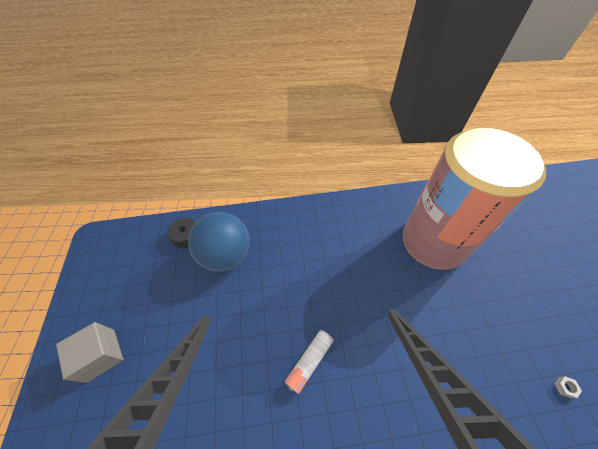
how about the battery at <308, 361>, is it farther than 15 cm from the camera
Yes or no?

Yes.

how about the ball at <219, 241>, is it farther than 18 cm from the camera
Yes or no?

Yes.

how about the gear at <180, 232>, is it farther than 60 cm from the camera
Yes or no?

No.

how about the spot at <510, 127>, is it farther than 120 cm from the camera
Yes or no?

Yes.

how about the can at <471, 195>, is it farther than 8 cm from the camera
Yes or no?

Yes.

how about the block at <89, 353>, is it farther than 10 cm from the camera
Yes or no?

Yes.

